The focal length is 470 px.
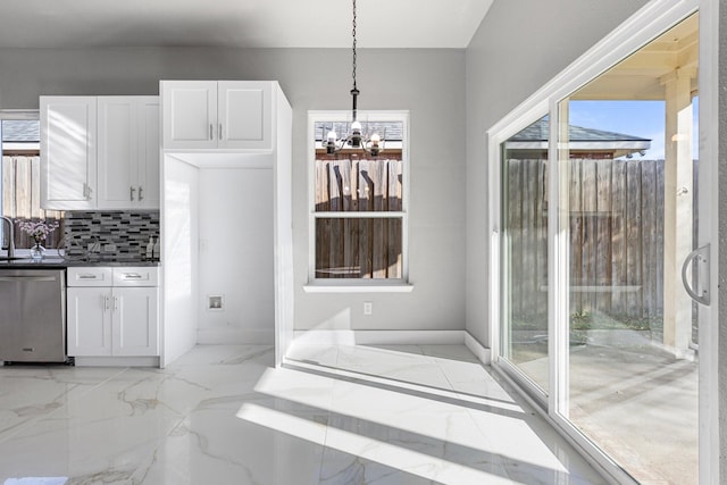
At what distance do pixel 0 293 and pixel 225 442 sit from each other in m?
2.76

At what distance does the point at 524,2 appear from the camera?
3051mm

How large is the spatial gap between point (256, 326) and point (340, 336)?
0.85m

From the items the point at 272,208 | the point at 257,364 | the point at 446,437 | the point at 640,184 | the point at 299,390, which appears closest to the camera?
the point at 640,184

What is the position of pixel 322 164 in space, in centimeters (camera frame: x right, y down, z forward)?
(-42, -79, 476)

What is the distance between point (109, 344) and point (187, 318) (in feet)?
2.34

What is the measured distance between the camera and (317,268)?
476 centimetres

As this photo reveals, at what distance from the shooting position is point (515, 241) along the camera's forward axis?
3.56m

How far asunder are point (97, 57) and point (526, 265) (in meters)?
4.42

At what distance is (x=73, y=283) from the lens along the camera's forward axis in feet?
12.9

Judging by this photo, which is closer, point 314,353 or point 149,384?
point 149,384

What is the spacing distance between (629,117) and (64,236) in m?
4.84

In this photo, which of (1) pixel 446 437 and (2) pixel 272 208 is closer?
(1) pixel 446 437

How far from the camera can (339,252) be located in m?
4.77

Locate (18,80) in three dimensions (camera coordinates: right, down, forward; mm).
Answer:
(-3362, -1584, 4613)

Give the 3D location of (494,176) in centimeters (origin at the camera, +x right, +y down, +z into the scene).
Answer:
(110, -55, 396)

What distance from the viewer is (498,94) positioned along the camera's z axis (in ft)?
12.0

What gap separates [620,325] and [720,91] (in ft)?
3.48

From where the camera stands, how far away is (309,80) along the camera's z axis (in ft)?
15.3

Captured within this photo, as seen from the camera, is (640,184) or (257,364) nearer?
(640,184)

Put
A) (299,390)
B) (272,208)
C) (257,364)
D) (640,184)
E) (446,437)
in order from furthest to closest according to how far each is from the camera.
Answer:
(272,208), (257,364), (299,390), (446,437), (640,184)

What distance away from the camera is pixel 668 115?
1.80 metres

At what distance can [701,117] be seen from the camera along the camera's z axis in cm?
154
